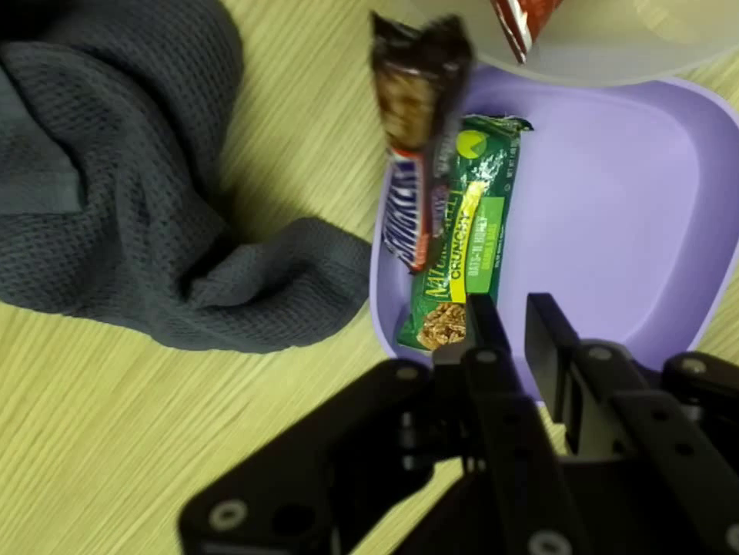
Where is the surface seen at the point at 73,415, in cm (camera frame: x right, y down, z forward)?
(-19.1, 8.9, 38.1)

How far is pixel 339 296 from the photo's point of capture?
324 mm

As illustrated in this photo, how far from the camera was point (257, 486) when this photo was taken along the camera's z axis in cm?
9.2

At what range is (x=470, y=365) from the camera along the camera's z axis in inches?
4.91

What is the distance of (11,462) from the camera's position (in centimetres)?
40.0

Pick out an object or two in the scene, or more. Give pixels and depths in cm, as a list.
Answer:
- purple plate [604,193]: 30.0 cm
- green granola bar [481,232]: 28.1 cm
- dark grey cloth [112,155]: 28.4 cm

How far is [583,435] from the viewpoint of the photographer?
0.392ft

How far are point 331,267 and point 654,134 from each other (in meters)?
0.187

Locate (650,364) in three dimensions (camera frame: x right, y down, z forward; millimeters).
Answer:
(166, 52, 323)

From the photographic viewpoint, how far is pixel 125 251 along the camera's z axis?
0.877 feet

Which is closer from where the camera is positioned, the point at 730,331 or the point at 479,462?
the point at 479,462

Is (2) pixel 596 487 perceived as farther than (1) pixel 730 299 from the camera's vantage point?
No

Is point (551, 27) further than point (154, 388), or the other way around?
point (154, 388)

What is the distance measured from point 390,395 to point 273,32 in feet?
0.733

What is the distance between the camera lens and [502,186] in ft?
0.899

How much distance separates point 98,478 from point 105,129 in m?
0.252

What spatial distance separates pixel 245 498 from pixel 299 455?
0.039ft

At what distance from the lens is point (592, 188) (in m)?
0.299
